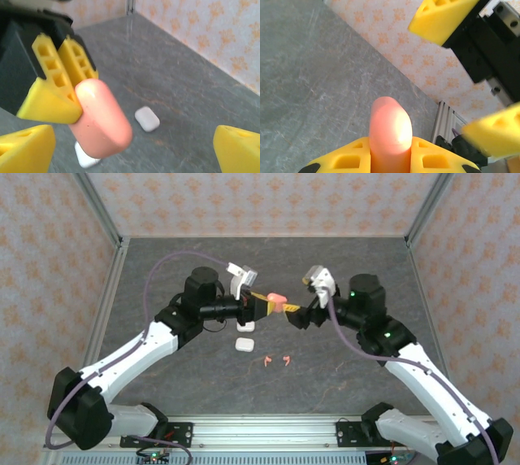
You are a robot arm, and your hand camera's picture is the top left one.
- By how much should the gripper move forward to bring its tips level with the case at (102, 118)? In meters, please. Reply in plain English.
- The axial distance from the jaws to the case at (102, 118) is 0.028 metres.
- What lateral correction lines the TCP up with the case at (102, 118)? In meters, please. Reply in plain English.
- The side offset from the fingertips to the case at (102, 118) works out to 0.022 metres left.
